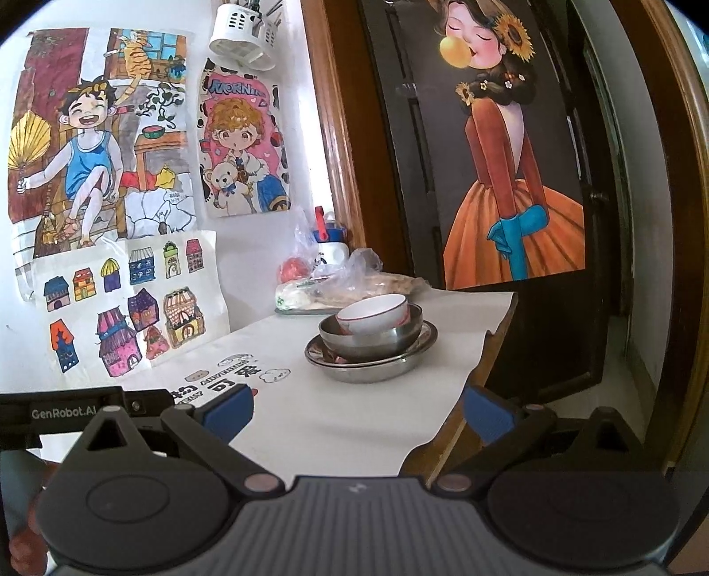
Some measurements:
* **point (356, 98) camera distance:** 0.790 meters.
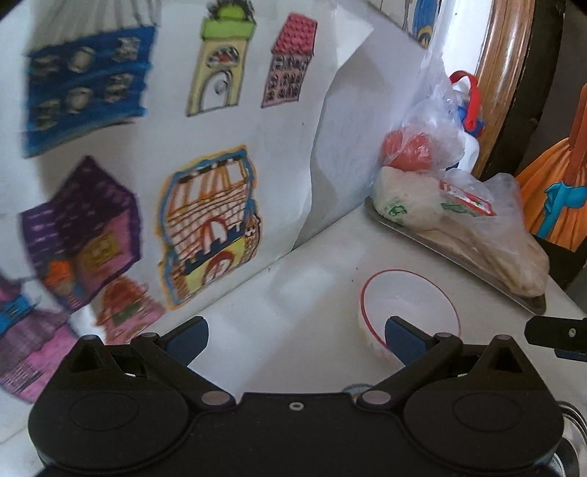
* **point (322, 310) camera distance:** 0.225 meters.
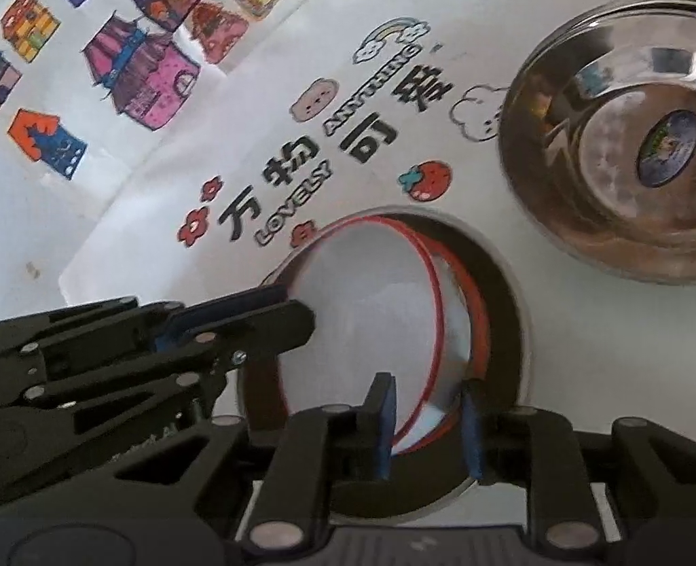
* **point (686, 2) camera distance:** 0.188 meters.
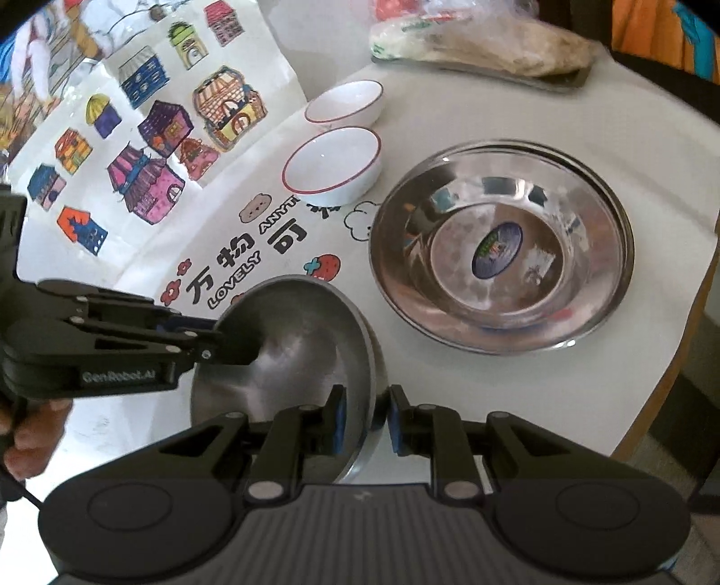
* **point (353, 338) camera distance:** 0.162 meters.
